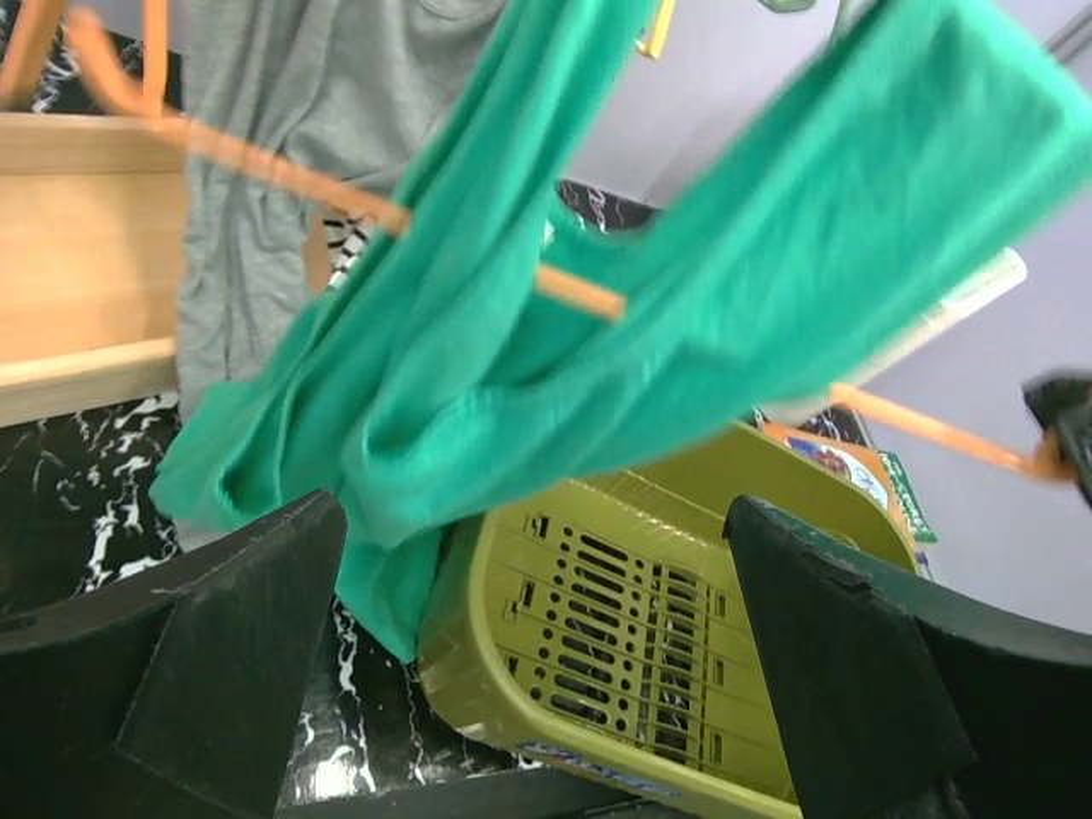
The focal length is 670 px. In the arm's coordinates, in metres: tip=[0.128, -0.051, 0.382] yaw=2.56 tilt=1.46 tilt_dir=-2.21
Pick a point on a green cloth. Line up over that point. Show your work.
Green cloth: at (434, 391)
Where the gripper would land: (282, 723)
Offset right in the image ≈ -0.008 m, after correcting for the viewing angle (in raw pixels, the point is right of the landing spot)
Offset up in the image ≈ 0.071 m
Image right, in the arm's axes = (cos(yaw), sin(yaw)) = (cos(2.56), sin(2.56)) = (-0.836, 0.549)
Image up, in the arm's axes = (-sin(yaw), cos(yaw)) = (-0.549, -0.836)
Move = offset right * image right + offset up * image up = -0.008 * (-0.836, 0.549) + 0.071 * (-0.549, -0.836) = (-0.032, -0.064) m
Goal = tip + move = (0.128, -0.051) + (-0.032, -0.064) = (0.096, -0.115) m
Distance to move = sqrt((-0.032)^2 + (-0.064)^2) = 0.072 m
Already lined up (within 0.02 m)? 0.072 >= 0.02, so no
